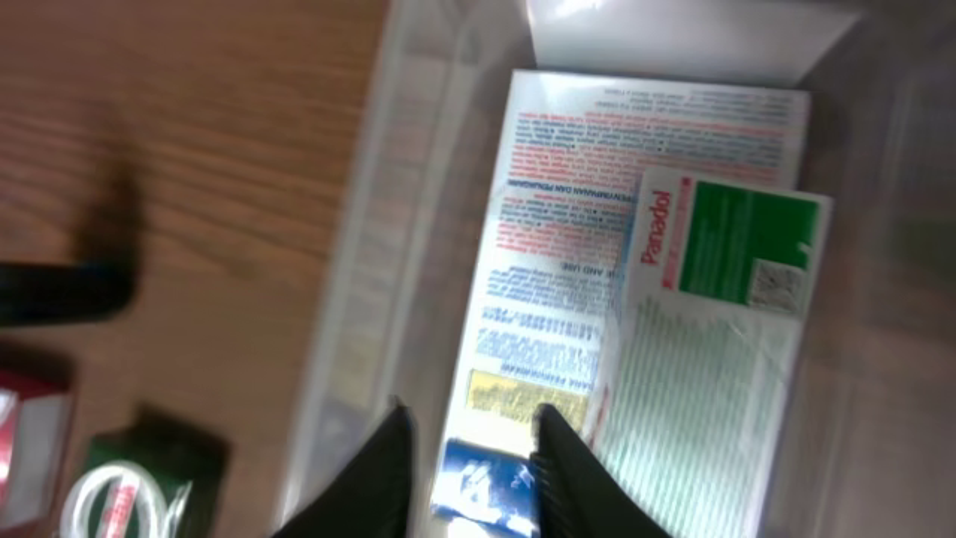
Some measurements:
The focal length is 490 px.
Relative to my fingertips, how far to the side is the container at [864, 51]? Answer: 14.7 cm right.
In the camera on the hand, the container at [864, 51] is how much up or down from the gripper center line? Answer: 7.0 cm up.
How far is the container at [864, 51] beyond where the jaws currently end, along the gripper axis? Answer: ~12.8 cm.
